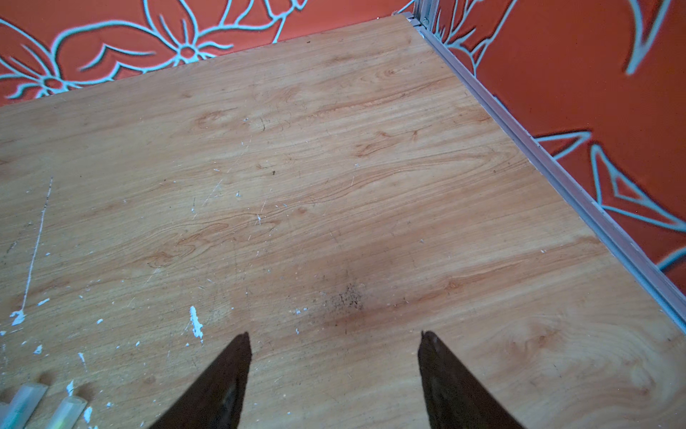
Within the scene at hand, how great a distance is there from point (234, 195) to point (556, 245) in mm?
328

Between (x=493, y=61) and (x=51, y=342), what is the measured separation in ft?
2.05

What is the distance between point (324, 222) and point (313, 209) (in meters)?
0.02

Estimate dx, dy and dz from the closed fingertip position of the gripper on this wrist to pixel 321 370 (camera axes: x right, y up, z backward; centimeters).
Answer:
(-0.9, -6.9, -9.4)

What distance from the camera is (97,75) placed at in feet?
1.41

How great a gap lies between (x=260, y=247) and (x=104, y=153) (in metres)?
0.27

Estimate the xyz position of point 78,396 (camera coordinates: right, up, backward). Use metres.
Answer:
(-0.204, -0.141, -0.191)

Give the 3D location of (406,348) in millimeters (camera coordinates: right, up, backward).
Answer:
(57, -105, -192)

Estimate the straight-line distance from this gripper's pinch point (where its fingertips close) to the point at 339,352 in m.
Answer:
0.12

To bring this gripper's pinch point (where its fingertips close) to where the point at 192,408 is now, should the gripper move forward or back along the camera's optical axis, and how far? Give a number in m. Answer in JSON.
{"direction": "back", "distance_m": 0.034}

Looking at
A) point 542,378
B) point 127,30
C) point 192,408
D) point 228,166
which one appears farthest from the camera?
point 127,30

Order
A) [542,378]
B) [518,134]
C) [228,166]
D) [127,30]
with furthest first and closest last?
[127,30] → [518,134] → [228,166] → [542,378]

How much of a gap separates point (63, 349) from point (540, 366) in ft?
1.28

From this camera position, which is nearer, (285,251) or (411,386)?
(411,386)

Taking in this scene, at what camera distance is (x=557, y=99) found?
0.30 metres

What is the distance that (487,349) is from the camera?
7.38 inches

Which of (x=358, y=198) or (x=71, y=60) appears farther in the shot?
(x=71, y=60)

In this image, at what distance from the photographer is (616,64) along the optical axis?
0.24m

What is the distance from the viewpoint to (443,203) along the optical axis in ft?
0.83

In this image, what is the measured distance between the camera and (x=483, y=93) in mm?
405

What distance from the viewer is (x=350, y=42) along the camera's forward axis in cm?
41.7

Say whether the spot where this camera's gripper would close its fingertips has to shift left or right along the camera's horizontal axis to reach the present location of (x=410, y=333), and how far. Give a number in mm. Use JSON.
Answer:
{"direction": "right", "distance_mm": 63}

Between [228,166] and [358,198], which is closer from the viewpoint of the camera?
[358,198]

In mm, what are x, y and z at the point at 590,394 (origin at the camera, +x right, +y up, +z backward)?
(181, -124, -170)

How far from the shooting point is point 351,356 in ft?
0.63

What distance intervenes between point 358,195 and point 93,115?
0.43 metres

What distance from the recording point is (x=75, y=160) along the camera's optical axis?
323mm
